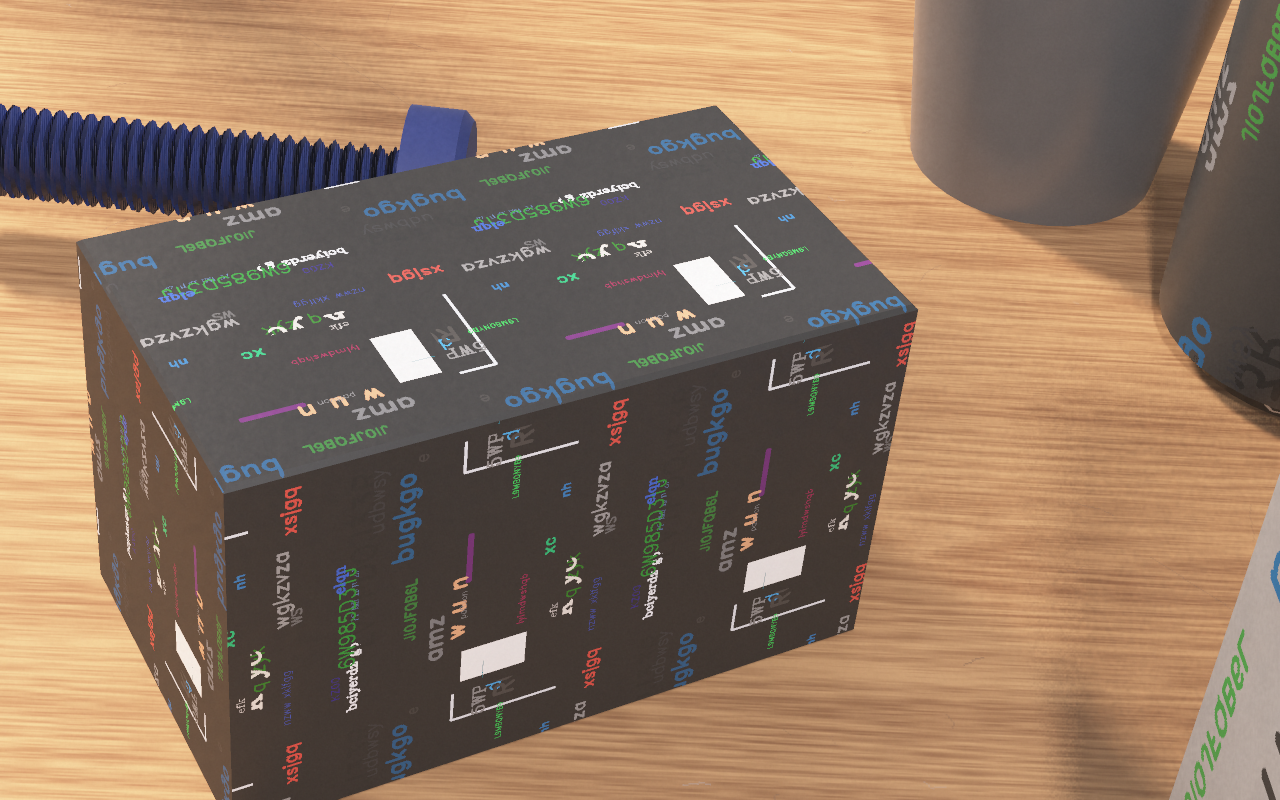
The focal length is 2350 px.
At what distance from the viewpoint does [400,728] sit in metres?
0.383

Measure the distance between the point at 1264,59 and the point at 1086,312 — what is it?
0.263 feet

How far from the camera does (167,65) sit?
0.560 metres

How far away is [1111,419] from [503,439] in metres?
0.176

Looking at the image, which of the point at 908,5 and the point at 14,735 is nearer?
the point at 14,735

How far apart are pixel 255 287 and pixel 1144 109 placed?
232mm

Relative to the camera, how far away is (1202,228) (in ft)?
1.584

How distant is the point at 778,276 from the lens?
0.386 m

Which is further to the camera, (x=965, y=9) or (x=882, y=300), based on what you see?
(x=965, y=9)

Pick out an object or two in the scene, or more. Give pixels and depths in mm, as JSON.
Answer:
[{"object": "bolt", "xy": [200, 160], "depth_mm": 485}]

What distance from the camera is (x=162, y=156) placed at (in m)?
0.485

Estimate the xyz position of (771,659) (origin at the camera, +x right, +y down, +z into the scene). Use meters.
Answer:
(0.024, 0.047, 0.422)

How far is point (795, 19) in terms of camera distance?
1.984 ft

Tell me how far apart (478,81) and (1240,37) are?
0.189 meters

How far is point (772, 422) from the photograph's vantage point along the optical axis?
1.255 feet

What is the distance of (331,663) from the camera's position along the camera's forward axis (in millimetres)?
366

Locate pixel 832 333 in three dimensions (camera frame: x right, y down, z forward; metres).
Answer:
(0.031, -0.011, 0.377)
